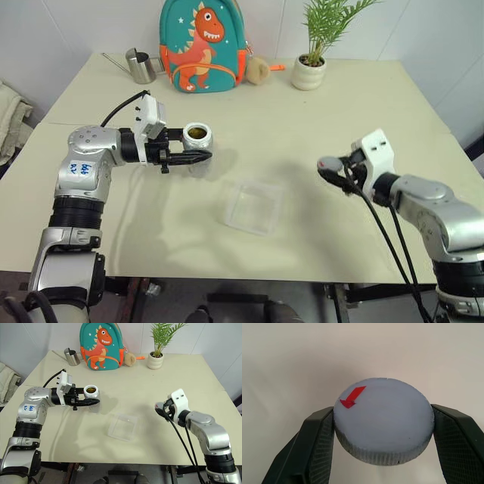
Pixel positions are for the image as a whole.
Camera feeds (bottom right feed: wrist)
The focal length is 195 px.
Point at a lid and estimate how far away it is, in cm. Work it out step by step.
Position in the image: (384, 419)
Edges: (334, 421), (433, 421)
Size in pixels = 433 - 334 = 99 px
True size ≈ 4.6 cm
Depth = focal length · true size / size in pixels = 195 · 4.6 / 99 = 9.1 cm
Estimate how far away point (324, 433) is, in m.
0.076
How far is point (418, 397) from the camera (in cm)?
9.7
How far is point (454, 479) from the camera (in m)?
0.072
